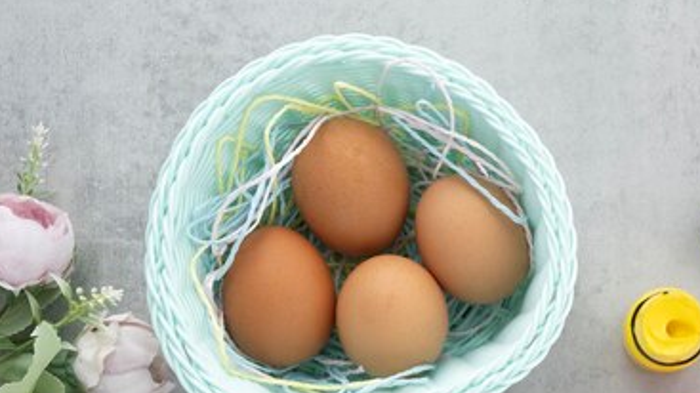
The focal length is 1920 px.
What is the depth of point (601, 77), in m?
0.851
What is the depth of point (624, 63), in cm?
85.1
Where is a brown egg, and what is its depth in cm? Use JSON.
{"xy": [279, 298], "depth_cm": 75.1}
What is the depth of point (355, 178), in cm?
75.1
